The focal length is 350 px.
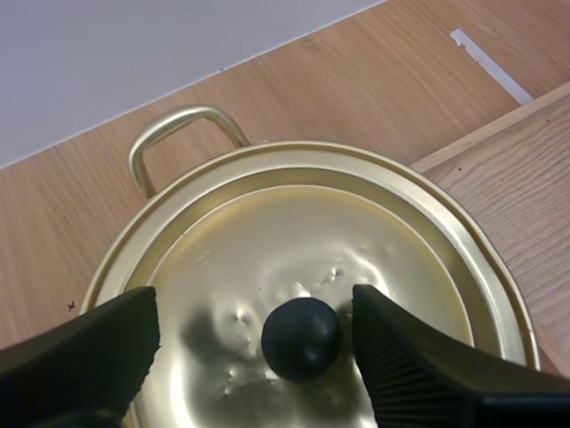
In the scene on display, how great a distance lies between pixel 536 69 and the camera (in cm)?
26.8

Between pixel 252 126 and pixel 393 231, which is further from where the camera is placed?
pixel 252 126

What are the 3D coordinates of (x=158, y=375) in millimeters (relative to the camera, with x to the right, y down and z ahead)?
(-50, 61, 128)

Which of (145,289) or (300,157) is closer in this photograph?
(145,289)

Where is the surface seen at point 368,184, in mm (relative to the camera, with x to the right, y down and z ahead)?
(34, -13, 152)

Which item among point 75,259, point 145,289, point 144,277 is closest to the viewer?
point 145,289

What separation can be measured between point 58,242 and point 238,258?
0.485 feet

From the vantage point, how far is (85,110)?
0.24 metres

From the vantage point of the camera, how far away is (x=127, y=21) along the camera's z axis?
0.655 ft

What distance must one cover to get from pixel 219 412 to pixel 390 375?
0.226 ft

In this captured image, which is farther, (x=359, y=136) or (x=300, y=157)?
(x=359, y=136)

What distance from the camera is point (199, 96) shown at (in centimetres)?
26.1

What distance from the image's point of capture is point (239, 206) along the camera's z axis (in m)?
0.15

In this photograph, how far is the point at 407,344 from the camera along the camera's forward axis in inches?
2.92

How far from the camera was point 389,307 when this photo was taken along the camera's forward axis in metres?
0.09

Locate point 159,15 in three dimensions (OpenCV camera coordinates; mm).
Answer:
(-79, -119, 207)

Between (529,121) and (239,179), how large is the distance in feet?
0.69

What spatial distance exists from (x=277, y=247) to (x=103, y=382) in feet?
0.25

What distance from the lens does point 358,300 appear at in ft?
0.36

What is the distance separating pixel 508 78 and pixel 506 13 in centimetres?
7.2

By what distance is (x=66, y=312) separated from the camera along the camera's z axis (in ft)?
0.66

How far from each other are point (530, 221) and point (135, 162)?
0.23m

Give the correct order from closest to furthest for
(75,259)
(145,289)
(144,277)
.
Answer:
(145,289), (144,277), (75,259)
